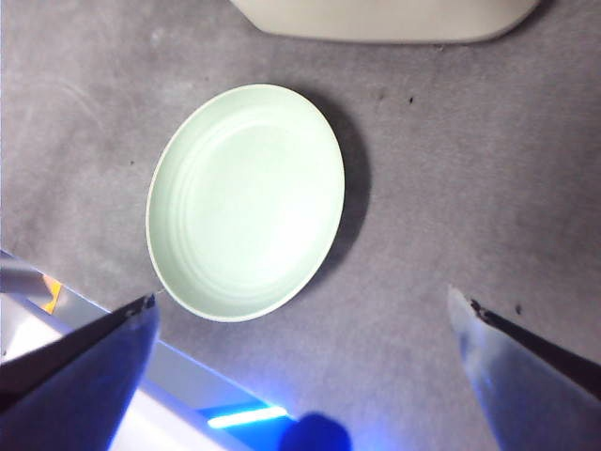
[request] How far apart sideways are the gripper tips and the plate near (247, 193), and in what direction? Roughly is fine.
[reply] left: 5 cm
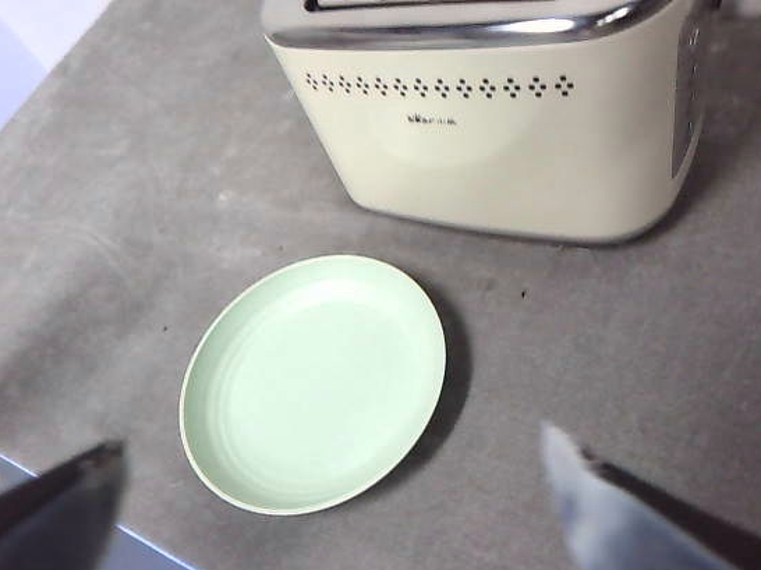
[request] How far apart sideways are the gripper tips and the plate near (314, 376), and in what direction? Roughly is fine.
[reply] left: 2 cm
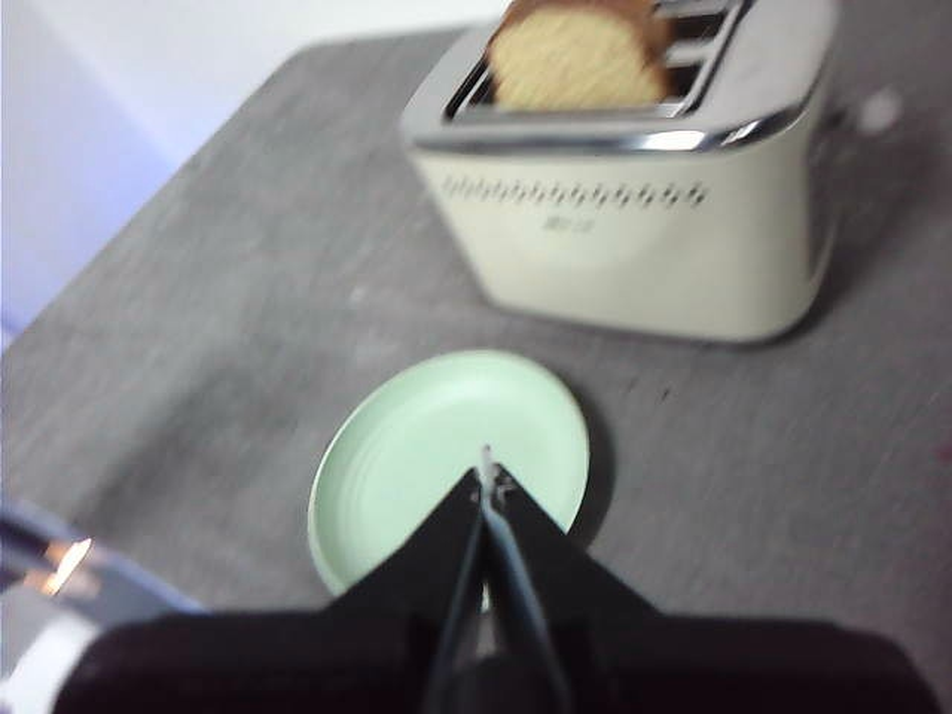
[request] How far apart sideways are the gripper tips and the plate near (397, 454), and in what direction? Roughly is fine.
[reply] left: 7 cm
